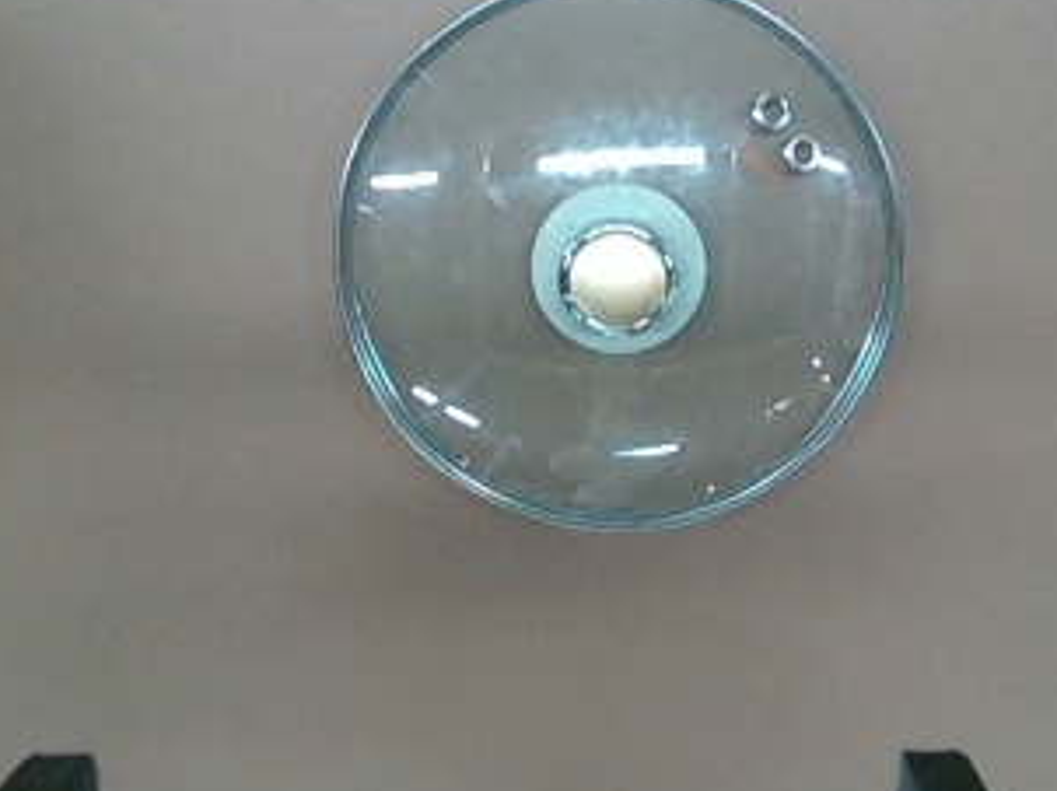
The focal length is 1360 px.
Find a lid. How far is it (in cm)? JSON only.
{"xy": [621, 236], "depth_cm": 51.8}
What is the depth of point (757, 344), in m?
0.583
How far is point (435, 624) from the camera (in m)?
0.609
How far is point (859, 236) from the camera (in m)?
0.573
